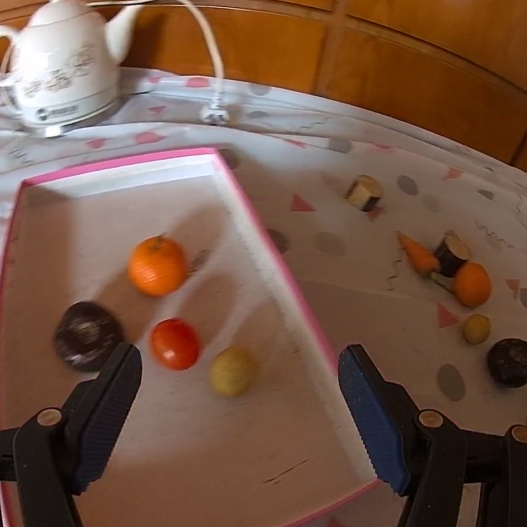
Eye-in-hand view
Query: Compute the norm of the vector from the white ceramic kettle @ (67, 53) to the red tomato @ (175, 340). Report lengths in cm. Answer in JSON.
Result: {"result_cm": 35.4}
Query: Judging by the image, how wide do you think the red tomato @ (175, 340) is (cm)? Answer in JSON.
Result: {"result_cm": 3.0}
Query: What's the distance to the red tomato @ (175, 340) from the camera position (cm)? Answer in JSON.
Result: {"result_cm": 18.4}
